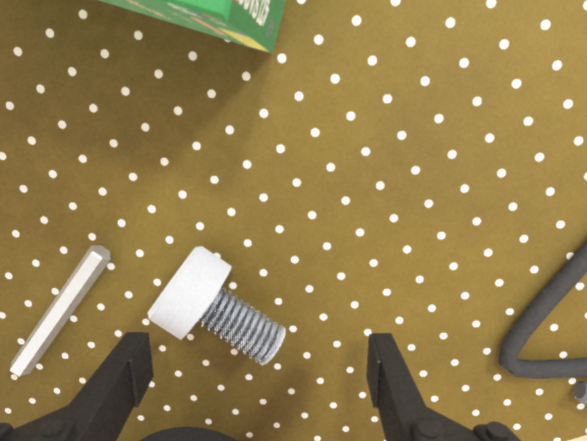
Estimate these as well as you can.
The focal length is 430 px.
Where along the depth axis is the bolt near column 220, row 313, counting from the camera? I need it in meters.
0.149 m
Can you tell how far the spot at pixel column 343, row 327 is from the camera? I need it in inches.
6.7 in
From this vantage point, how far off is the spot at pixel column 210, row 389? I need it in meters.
0.183 m
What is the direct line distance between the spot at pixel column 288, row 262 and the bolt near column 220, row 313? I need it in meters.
0.032 m
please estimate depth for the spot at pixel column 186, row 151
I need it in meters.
0.153 m
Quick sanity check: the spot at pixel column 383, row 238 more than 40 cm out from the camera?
no
